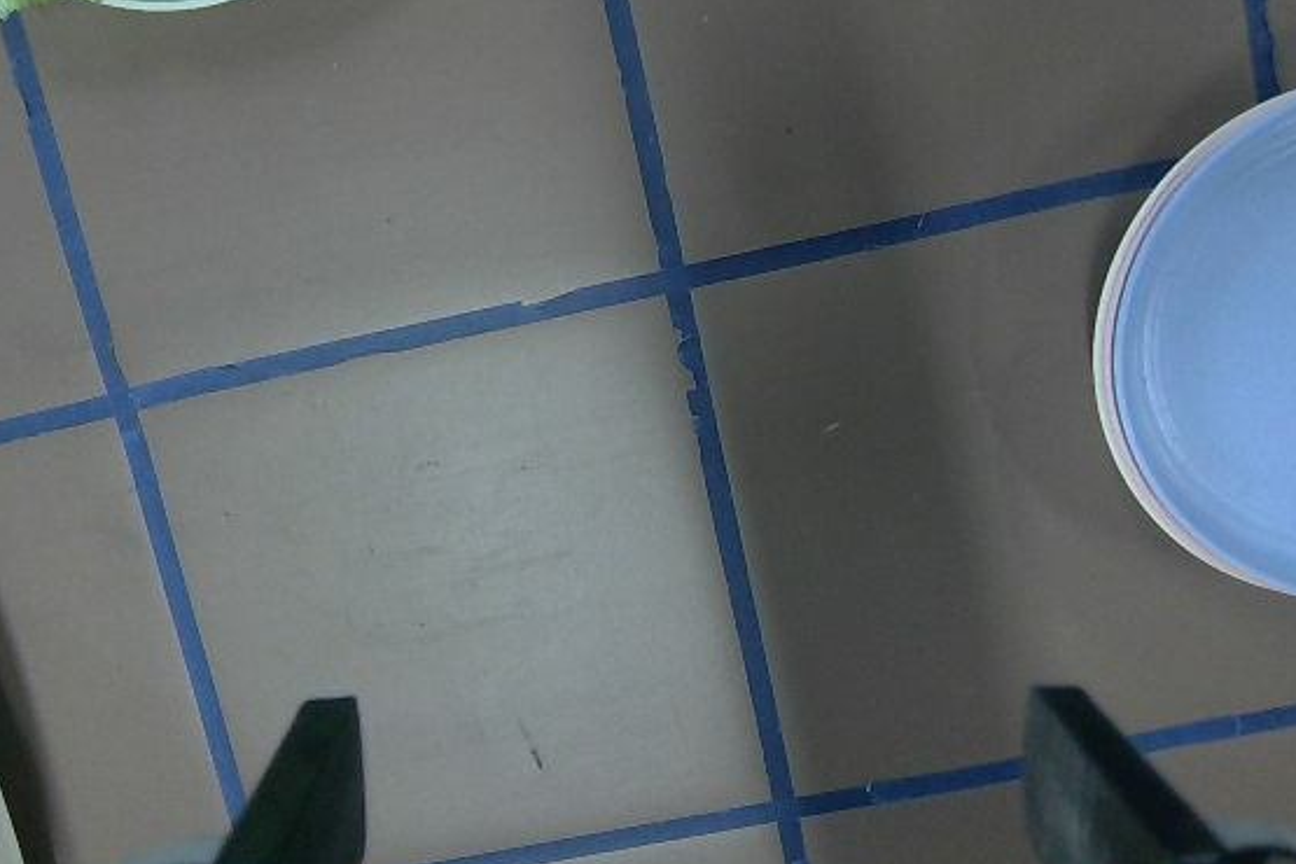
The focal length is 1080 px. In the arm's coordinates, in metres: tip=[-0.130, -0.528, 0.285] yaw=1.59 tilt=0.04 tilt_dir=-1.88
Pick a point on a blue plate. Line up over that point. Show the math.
Blue plate: at (1220, 311)
Spot straight below the gripper: (666, 395)
Gap right in the picture: about 0.220 m
Gap up in the picture: about 0.032 m
Picture right, in the arm's axes = (cos(yaw), sin(yaw)) = (cos(1.59), sin(1.59)) = (-0.019, 1.000)
Picture up, in the arm's axes = (-sin(yaw), cos(yaw)) = (-1.000, -0.019)
Move = gap right * picture right + gap up * picture up = 0.220 * (-0.019, 1.000) + 0.032 * (-1.000, -0.019) = (-0.036, 0.219) m
Target = tip + move = (-0.130, -0.528) + (-0.036, 0.219) = (-0.166, -0.309) m
Distance to move = sqrt((-0.036)^2 + 0.219^2) = 0.222 m
Lined up before the move (within 0.02 m)? 0.222 >= 0.02, so no
